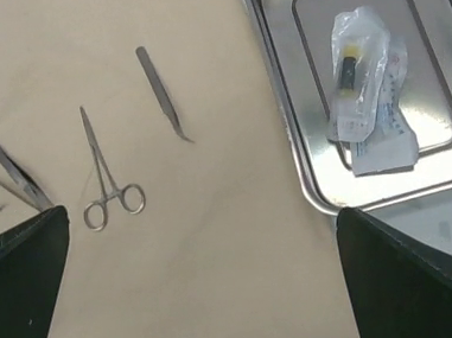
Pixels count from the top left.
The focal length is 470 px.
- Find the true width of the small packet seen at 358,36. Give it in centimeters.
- 3.9 cm
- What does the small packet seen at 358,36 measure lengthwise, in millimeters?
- 115 mm
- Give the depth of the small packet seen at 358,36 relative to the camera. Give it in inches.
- 15.2 in
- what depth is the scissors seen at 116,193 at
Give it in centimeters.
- 44.1 cm
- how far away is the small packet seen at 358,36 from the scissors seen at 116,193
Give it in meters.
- 0.256 m
